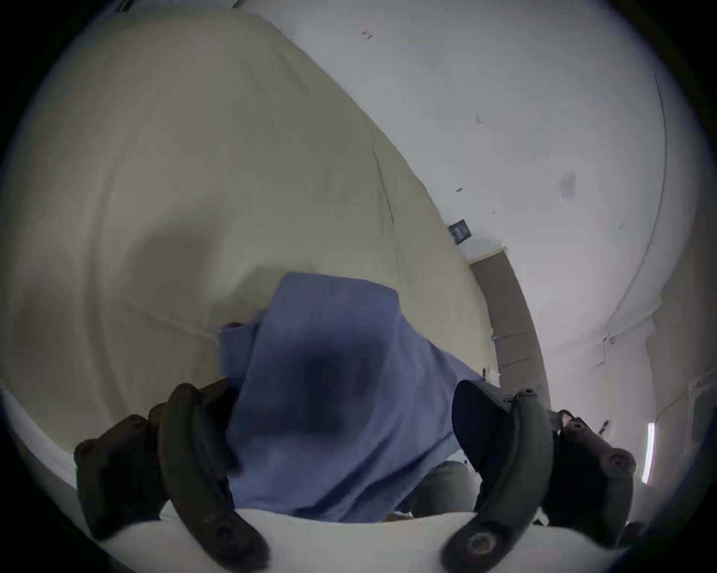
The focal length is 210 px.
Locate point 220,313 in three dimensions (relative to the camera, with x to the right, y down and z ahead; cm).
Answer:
(-7.5, 1.4, 9.9)

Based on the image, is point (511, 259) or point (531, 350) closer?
point (531, 350)

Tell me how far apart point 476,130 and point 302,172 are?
110.5 cm

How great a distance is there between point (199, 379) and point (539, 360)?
132.9 centimetres

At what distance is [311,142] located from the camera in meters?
0.228

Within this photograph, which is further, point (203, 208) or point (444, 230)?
point (444, 230)

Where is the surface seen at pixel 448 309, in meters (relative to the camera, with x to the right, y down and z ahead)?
(0.213, 0.054, 0.475)

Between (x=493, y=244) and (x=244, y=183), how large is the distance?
167.3cm

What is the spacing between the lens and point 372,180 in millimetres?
349

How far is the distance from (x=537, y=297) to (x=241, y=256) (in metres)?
2.678

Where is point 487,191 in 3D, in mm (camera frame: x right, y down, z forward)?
(782, -581, 1052)

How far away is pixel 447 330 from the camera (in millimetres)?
419

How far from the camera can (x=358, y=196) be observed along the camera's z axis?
277 millimetres

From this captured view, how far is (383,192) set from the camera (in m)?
0.371

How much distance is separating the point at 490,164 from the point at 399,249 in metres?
1.084

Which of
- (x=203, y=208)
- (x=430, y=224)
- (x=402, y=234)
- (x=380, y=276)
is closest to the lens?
(x=203, y=208)

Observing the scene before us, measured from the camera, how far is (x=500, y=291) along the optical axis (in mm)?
1177

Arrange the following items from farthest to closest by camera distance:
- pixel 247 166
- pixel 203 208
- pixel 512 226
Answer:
1. pixel 512 226
2. pixel 247 166
3. pixel 203 208

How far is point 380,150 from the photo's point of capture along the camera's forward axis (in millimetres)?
520

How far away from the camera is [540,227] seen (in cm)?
116.5

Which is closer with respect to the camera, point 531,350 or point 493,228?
point 531,350

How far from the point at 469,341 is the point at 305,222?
61.1cm

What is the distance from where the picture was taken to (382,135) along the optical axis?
0.718m
